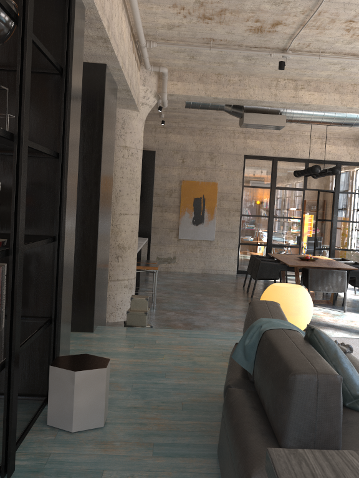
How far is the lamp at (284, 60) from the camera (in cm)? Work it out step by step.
Opposite edges: (286, 50), (281, 70)
Actual size ≈ 24.7 cm
Size in the image = √((286 - 281)² + (70 - 50)²) = 21 px
Focal length ≈ 550 px
Depth = focal length × actual size / size in the image = 550 × 24.7 / 21 = 646.9 cm
